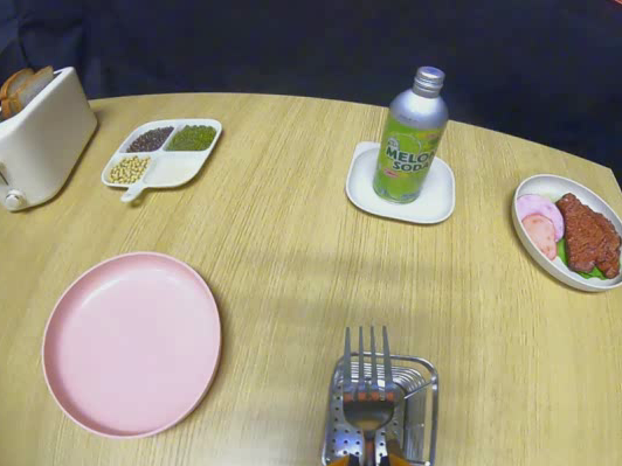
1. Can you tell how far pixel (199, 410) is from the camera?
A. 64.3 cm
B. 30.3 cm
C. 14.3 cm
B
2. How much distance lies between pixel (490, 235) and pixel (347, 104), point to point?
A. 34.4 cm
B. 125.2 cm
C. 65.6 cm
A
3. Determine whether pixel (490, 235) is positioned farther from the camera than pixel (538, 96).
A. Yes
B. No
B
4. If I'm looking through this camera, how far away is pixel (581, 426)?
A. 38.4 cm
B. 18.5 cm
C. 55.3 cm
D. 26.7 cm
D
